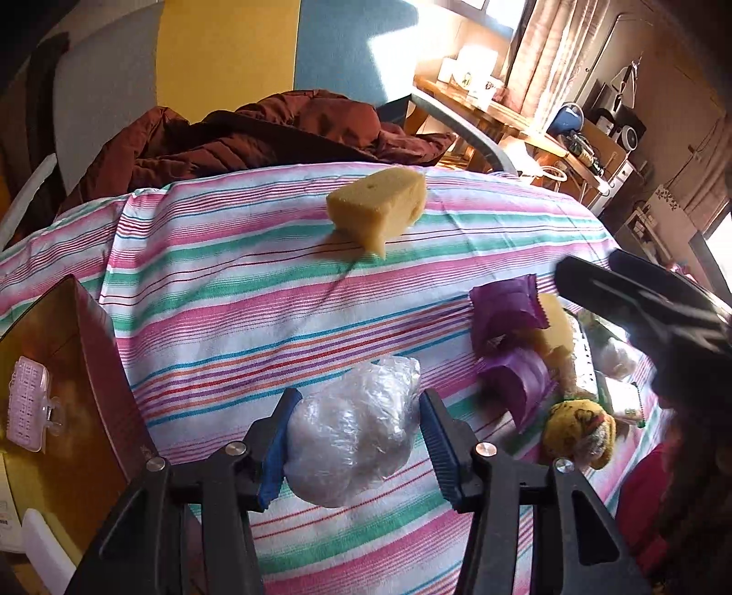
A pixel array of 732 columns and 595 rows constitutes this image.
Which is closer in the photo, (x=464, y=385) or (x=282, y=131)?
(x=464, y=385)

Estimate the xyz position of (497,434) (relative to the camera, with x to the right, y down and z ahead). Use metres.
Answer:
(0.099, 0.082, 0.173)

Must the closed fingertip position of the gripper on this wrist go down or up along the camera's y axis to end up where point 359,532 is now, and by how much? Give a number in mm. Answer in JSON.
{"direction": "down", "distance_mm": 84}

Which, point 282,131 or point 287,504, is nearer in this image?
point 287,504

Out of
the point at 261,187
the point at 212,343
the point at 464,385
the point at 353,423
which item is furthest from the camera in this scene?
the point at 261,187

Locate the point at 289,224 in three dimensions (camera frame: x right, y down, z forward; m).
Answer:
(-0.061, -0.083, 0.230)

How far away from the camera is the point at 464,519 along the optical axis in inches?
5.39

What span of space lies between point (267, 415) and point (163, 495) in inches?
3.96

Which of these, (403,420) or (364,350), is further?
(364,350)

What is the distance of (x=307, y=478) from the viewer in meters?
0.09

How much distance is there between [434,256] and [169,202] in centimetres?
27.2

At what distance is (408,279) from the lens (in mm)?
230

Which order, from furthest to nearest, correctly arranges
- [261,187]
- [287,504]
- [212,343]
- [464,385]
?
[261,187] > [464,385] > [212,343] > [287,504]

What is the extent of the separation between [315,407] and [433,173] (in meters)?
0.35

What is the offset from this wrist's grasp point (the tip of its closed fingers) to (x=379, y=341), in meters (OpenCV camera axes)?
(0.014, -0.020, 0.063)

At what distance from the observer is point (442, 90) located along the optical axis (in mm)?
764

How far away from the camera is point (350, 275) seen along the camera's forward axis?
217 mm

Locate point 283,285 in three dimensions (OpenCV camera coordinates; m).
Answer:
(-0.055, -0.025, 0.198)

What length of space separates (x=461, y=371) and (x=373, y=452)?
0.12 meters

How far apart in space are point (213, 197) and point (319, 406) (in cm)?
23.9

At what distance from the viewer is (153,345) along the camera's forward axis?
5.97 inches

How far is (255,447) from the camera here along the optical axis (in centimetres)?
7.6

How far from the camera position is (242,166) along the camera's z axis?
1.092 feet

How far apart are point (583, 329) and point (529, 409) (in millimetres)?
142

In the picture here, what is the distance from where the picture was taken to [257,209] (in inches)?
9.28

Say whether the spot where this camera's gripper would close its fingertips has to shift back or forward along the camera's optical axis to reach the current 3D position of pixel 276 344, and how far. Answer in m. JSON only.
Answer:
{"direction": "forward", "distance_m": 0.044}

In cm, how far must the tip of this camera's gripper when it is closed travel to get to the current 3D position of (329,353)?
5.5
